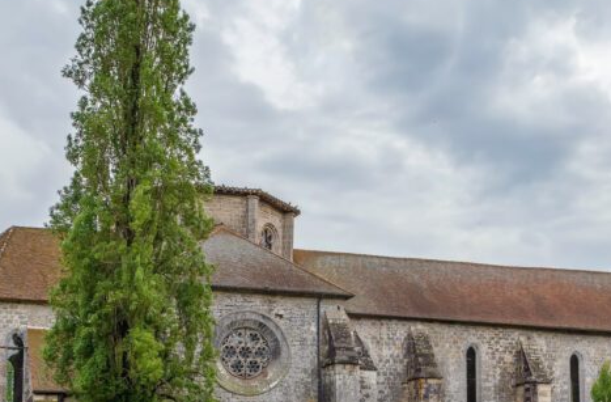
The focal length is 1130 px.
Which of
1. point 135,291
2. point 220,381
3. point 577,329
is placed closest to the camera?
point 135,291

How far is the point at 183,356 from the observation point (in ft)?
87.8

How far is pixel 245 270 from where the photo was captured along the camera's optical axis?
3376cm

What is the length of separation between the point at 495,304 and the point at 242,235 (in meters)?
9.21

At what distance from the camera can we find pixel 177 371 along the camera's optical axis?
82.5 feet

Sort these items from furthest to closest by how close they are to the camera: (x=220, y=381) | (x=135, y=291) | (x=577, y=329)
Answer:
(x=577, y=329) → (x=220, y=381) → (x=135, y=291)

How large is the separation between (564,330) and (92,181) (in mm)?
20324

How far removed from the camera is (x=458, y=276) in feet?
135

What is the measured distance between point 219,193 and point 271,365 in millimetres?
7943

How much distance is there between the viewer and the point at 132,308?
2434 cm

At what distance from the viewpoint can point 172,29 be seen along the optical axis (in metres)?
26.5

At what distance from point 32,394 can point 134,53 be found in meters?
9.75

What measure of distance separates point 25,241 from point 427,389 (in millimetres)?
13423

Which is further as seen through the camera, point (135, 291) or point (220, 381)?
point (220, 381)

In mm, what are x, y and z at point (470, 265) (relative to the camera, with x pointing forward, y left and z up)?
(42174, -6172, -2402)

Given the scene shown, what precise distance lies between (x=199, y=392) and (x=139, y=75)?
7.31 meters

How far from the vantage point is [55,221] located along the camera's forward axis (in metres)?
25.2

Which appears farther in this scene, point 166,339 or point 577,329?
point 577,329

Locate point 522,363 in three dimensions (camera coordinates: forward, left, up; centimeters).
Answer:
(3803, -734, -548)

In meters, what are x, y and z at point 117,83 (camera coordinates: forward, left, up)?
(25.74, 4.26, 2.66)

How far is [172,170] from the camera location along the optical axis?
25476 millimetres

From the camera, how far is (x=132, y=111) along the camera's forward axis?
25.8m
